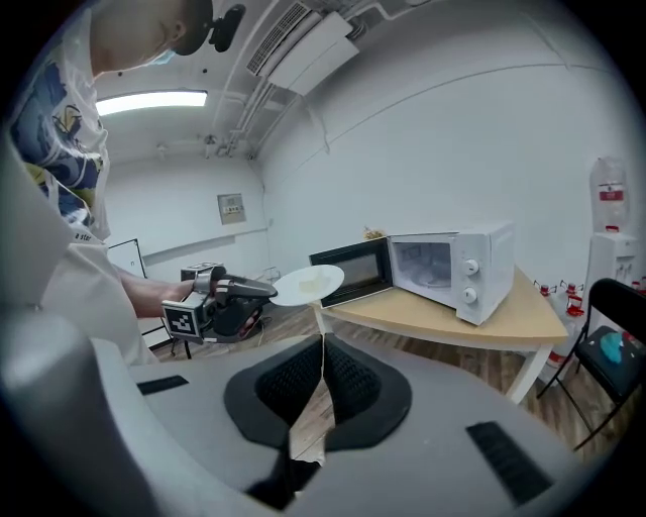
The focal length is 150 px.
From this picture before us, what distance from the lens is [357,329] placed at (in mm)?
1541

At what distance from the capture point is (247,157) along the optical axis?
2.537 meters

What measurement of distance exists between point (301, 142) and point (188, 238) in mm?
2230

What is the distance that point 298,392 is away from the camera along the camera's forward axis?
0.244 ft

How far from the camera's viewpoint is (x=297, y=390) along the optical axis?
7.4 cm

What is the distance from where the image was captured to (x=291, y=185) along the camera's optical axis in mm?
2120

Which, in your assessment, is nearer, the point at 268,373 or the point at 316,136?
the point at 268,373

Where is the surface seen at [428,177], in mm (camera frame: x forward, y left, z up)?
(946, -794, 612)

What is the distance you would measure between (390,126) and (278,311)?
2.825 m

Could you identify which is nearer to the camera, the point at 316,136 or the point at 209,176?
the point at 316,136

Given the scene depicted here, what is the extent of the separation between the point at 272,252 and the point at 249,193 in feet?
4.051

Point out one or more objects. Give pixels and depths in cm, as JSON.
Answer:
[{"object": "plate", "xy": [309, 285], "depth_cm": 27.1}, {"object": "microwave", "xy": [455, 268], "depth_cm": 35.4}]

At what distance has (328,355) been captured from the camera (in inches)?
3.74

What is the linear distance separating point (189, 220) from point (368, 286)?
2757 mm

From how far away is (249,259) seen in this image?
8.651 feet

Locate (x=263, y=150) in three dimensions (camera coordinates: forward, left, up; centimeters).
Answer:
(241.6, 112.1, 200.7)

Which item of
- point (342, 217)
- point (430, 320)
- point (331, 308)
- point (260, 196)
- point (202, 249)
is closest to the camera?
point (430, 320)

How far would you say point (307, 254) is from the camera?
214.5 cm
